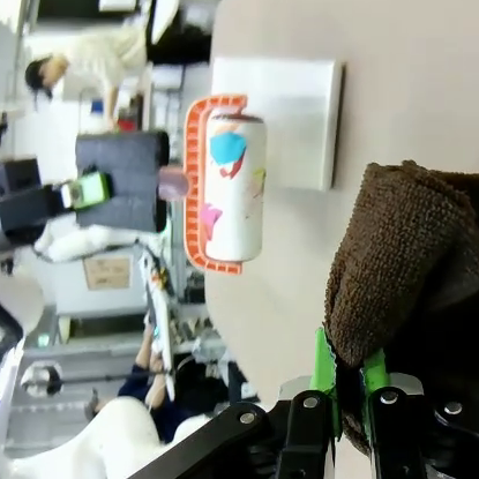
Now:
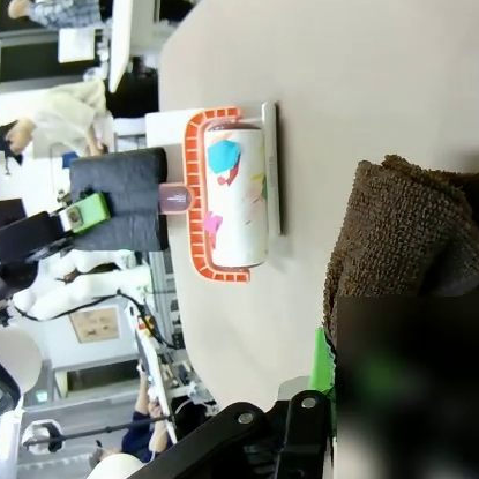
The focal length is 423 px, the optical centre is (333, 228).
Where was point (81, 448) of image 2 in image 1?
[77, 394]
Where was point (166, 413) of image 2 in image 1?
[168, 368]
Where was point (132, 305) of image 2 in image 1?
[147, 256]
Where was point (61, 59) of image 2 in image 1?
[102, 5]
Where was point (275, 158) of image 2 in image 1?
[336, 121]
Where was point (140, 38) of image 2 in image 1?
out of view
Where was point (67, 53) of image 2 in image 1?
out of view
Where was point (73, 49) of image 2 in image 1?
out of view
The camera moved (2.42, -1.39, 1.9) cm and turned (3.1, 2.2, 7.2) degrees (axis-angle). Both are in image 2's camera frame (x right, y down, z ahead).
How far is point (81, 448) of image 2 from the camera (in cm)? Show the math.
Same point in image 1: (77, 394)
Lens distortion: too large to triangulate
Depth ≈ 359.9 cm
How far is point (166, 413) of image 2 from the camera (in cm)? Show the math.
Same point in image 1: (168, 368)
Lens distortion: too large to triangulate
Depth ≈ 200.2 cm
